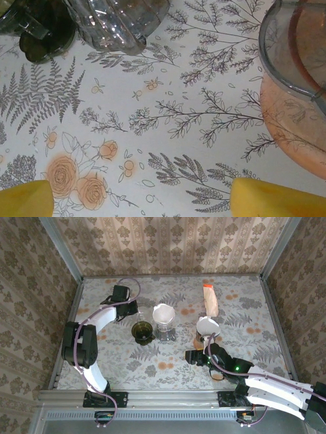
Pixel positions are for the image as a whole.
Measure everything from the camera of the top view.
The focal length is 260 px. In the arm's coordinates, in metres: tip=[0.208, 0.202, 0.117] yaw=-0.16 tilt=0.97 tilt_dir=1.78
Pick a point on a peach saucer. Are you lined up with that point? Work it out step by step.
Peach saucer: pixel (294, 132)
Where the gripper would land, going straight down: (211, 200)
Offset right in the image ≈ 0.060 m
Offset up in the image ≈ 0.038 m
Image right, in the arm's axes = (cos(yaw), sin(yaw)) = (cos(-0.16), sin(-0.16)) = (0.987, -0.159)
Image up, in the arm's axes = (-sin(yaw), cos(yaw)) = (0.159, 0.987)
Move = offset right × image right + offset up × image up = 0.060 × (0.987, -0.159) + 0.038 × (0.159, 0.987) = (0.065, 0.028) m
New position = tip + move = (0.208, 0.202) + (0.065, 0.028) = (0.273, 0.230) m
Distance to move = √(0.065² + 0.028²) = 0.071 m
Lined up (within 0.02 m)? 0.071 ≥ 0.02, so no
